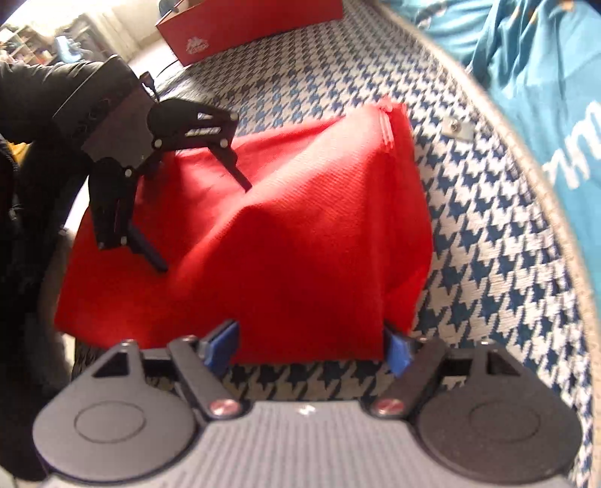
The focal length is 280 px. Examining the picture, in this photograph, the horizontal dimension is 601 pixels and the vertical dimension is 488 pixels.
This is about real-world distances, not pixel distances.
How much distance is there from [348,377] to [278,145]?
0.216 metres

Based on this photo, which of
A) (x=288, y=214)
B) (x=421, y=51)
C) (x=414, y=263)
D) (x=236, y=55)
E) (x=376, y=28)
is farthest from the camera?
(x=236, y=55)

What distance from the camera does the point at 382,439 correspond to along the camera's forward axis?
4.2 centimetres

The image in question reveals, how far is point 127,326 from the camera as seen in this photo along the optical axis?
207mm

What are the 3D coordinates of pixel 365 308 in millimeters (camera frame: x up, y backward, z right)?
(-26, -145, 30)

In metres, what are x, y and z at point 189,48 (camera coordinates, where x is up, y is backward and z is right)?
(0.401, -0.384, -0.227)

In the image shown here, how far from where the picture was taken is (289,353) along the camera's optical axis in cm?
17.1

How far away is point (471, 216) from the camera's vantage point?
19.2 cm

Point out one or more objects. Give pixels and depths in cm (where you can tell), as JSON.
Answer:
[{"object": "soft mound", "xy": [300, 225], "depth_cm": 14.7}, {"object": "red box", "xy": [255, 29], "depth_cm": 38.1}, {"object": "dark sleeve", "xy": [45, 94]}]

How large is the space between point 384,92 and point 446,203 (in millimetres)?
153

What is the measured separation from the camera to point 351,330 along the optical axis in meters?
0.150

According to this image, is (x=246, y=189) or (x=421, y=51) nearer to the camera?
(x=246, y=189)

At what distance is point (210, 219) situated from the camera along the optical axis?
243 millimetres

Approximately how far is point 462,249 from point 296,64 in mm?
324

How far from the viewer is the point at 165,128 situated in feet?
0.665

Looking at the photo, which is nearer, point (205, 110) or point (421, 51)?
point (205, 110)

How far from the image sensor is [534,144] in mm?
183

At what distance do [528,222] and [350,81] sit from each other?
24.6 cm
